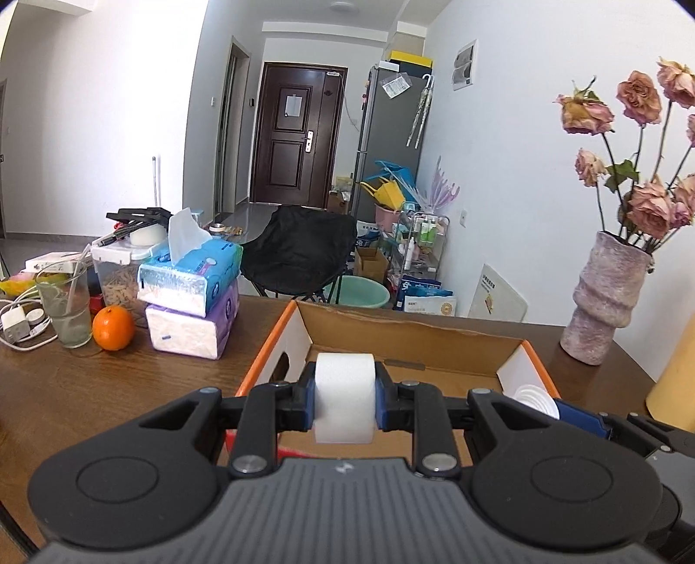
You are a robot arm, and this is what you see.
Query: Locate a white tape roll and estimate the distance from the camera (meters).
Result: (344,397), 0.1 m
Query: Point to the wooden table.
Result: (109,391)
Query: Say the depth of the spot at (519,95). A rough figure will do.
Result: I'd estimate 1.1 m.
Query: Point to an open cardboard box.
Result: (391,343)
